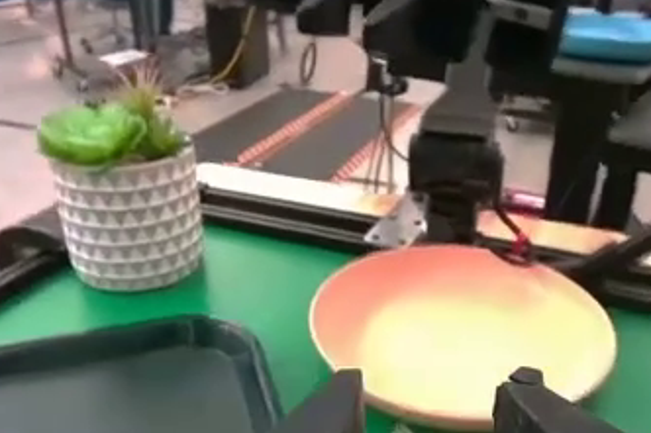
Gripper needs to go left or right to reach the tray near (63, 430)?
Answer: left
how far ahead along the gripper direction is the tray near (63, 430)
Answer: about 12.0 in
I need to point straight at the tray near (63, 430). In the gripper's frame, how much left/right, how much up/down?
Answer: left by 9.4 in and down by 8.0 in
